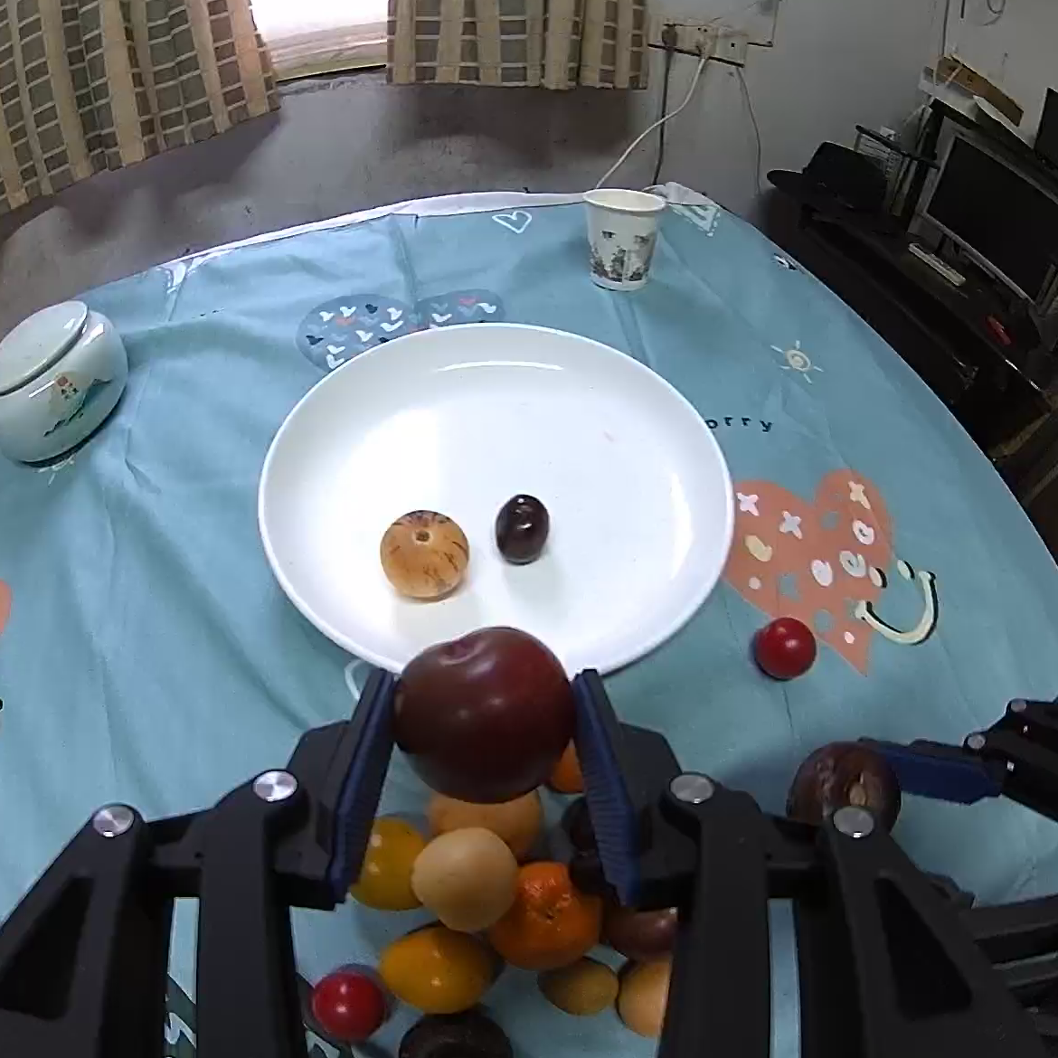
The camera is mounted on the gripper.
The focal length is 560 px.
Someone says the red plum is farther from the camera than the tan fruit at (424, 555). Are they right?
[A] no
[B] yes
[A] no

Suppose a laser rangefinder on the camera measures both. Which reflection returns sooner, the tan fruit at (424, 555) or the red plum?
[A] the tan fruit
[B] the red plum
[B] the red plum

